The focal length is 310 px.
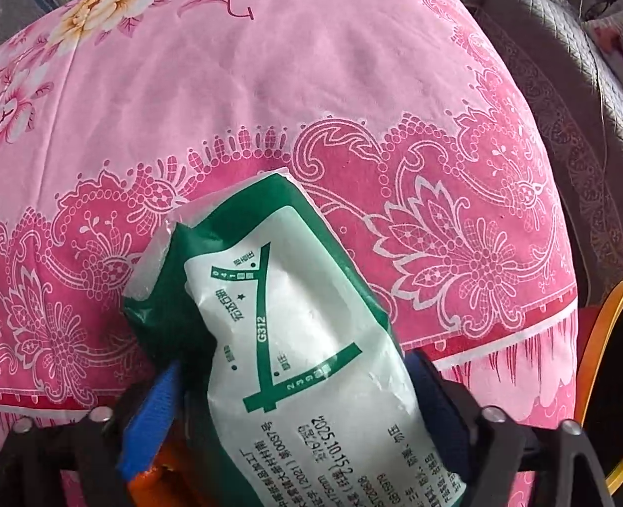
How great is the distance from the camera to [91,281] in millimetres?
132

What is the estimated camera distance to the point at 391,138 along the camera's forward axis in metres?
0.149

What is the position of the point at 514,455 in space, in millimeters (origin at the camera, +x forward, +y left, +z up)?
(51, -51, -48)

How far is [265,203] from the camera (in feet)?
0.353

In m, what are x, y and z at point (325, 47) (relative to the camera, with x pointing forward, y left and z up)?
(0.160, -0.010, 0.128)

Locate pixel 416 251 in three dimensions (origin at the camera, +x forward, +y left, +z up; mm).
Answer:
(140, -49, 1)

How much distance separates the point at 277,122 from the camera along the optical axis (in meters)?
0.150

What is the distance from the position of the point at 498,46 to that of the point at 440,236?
88.7cm

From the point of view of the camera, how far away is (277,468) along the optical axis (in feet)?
0.237

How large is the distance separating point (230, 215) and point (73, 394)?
138mm

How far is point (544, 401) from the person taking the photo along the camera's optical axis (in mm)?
125

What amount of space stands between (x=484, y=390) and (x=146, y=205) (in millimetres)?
196

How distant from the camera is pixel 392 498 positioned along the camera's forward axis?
70 mm

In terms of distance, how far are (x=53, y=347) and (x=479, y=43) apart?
360 mm

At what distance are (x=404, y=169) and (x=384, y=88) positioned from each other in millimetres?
53

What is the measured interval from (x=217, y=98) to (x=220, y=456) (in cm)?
16.9

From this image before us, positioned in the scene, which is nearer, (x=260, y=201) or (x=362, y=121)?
(x=260, y=201)

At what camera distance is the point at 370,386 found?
8.5 cm

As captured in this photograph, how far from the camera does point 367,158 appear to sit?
0.483 feet

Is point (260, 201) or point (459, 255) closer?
point (260, 201)

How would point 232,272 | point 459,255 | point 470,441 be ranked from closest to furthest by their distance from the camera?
point 470,441
point 232,272
point 459,255

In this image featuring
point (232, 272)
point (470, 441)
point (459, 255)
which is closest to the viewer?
point (470, 441)

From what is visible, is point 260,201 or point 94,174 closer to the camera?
point 260,201
